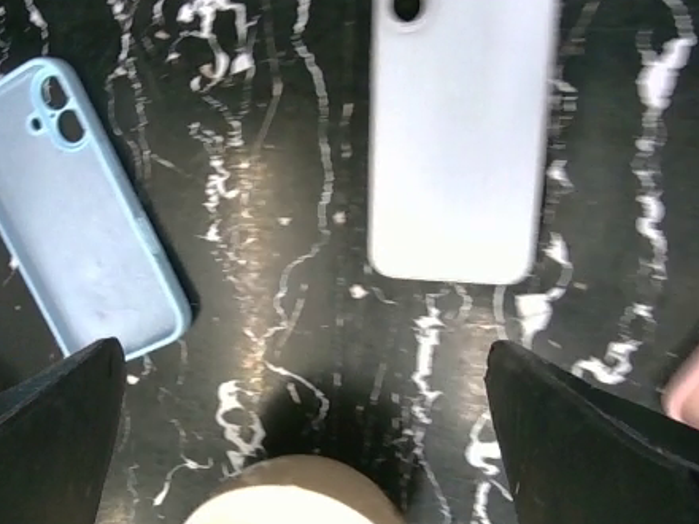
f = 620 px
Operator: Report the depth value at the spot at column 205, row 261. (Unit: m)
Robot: 0.307
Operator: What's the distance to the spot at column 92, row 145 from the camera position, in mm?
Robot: 296
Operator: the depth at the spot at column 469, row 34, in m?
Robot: 0.255
